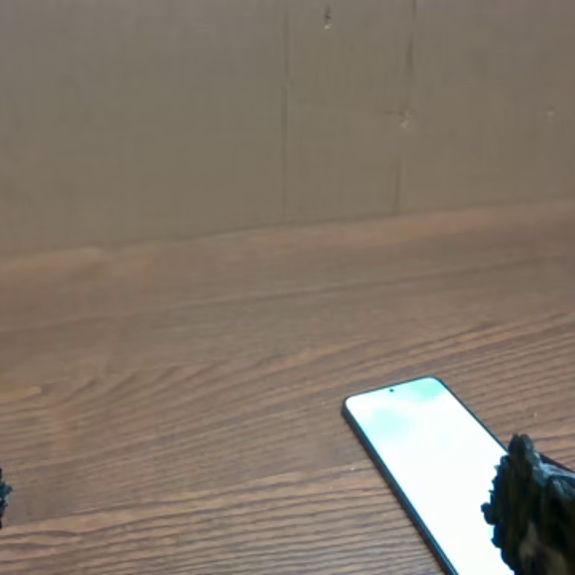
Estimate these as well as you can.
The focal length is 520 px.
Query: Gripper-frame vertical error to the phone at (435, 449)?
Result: Move 153 millimetres down.
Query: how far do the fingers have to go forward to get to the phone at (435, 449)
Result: 168 millimetres.
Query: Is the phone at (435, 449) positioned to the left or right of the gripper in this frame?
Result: Right, judging by the image.
